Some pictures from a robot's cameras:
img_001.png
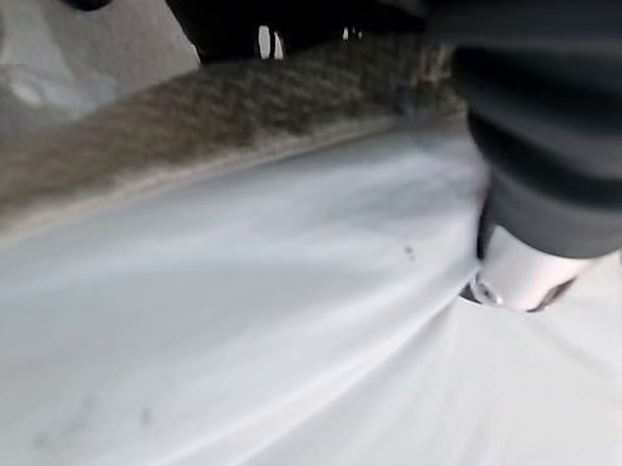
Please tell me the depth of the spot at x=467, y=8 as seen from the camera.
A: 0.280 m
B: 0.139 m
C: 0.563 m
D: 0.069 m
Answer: D
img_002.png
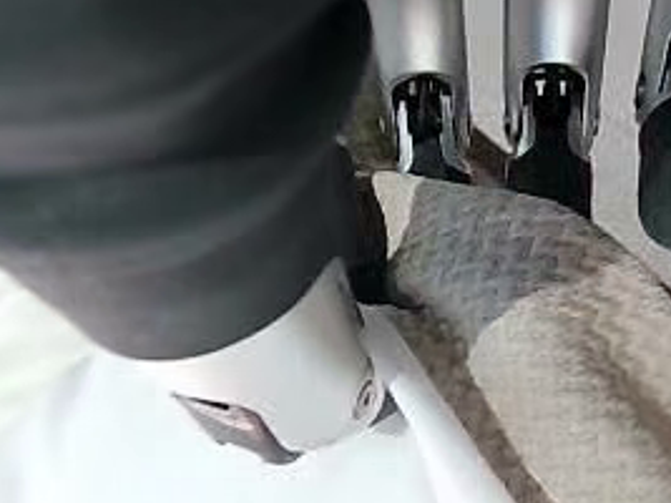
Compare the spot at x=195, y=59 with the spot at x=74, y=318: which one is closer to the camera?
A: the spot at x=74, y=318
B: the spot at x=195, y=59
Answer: B
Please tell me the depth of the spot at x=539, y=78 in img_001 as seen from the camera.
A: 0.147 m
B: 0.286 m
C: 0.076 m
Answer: C
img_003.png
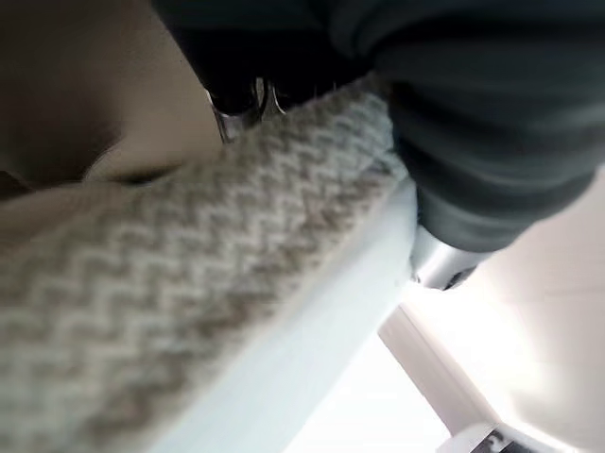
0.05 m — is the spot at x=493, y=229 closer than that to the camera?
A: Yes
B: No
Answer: B
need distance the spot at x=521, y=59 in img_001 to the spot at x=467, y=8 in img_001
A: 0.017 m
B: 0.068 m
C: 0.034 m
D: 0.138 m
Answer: A
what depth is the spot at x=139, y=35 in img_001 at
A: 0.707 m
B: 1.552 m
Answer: A
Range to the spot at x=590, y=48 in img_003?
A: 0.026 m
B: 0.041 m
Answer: B
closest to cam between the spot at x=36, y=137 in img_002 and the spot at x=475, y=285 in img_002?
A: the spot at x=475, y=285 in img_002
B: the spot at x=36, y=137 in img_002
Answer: B
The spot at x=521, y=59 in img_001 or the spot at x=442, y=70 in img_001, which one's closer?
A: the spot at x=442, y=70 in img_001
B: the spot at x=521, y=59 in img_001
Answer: B
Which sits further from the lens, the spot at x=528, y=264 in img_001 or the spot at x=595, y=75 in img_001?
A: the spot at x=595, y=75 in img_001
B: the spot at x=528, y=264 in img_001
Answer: B
